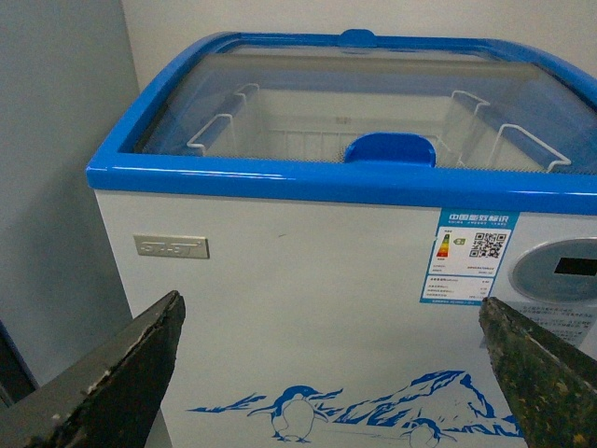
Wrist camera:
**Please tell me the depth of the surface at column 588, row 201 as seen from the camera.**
The camera is 28.8 cm from the surface at column 588, row 201.

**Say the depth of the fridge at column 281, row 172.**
About 30.5 cm.

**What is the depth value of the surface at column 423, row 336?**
The depth is 38.1 cm.

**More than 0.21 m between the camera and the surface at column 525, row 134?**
Yes.

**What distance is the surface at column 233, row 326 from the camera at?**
Maybe 39.4 cm.

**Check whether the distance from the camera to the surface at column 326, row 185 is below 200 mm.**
No.

